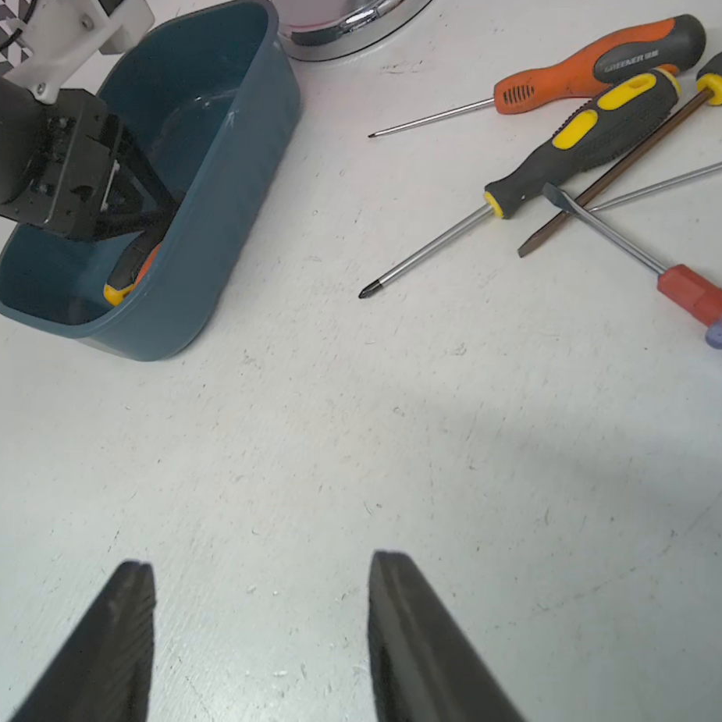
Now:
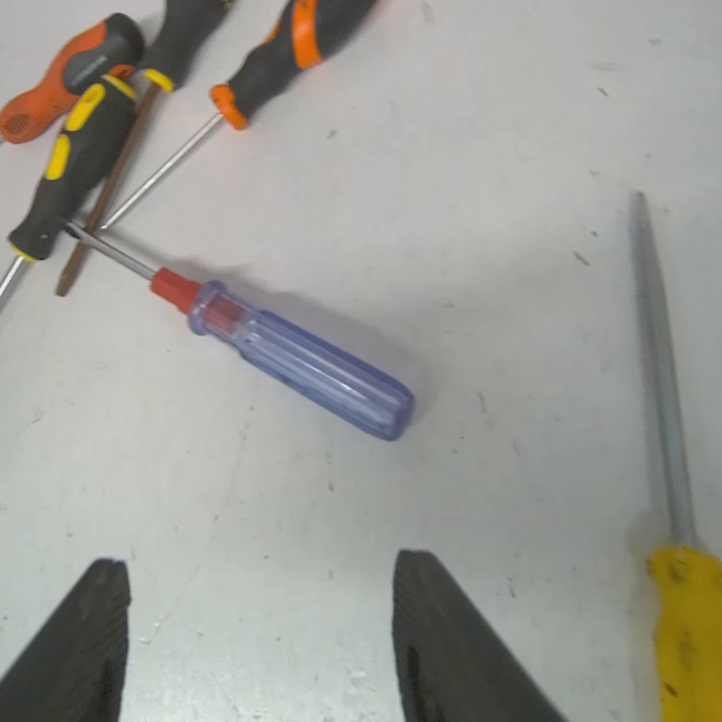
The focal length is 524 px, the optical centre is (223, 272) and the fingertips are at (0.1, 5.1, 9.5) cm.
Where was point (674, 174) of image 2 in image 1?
out of view
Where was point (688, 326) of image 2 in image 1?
out of view
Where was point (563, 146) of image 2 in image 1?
out of view
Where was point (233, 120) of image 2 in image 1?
out of view
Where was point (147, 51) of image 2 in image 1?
[707, 58]
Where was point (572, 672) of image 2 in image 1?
out of view
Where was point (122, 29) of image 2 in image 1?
[690, 30]
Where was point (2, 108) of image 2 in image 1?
[506, 77]
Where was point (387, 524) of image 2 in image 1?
out of view
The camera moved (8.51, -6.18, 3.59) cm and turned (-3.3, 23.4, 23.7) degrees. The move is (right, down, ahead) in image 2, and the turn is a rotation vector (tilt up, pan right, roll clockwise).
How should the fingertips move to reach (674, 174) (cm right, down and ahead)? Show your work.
In image 1: out of view, so can't triangulate
Depth by eye ~ 15.6 cm
Right of the camera = (x - centre x) * depth / focal length = (674 - 223) * 15.6 / 524 = 13.4 cm
Down from the camera = (y - centre y) * depth / focal length = (174 - 272) * 15.6 / 524 = -2.9 cm
Offset = (right, down, depth) - fingertips = (13.4, -2.9, 15.6) - (0.1, 5.1, 9.5) = (13.3, -8.0, 6.1) cm
If I closed now, would that point be between the fingertips? no
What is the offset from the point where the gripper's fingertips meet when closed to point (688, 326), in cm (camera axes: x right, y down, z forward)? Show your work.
In image 1: out of view, so can't triangulate
Depth by eye ~ 14.5 cm
Right of the camera = (x - centre x) * depth / focal length = (688 - 223) * 14.5 / 524 = 12.9 cm
Down from the camera = (y - centre y) * depth / focal length = (326 - 272) * 14.5 / 524 = 1.5 cm
Offset = (right, down, depth) - fingertips = (12.9, 1.5, 14.5) - (0.1, 5.1, 9.5) = (12.8, -3.6, 5.0) cm
If I closed now, would that point be between the fingertips? no
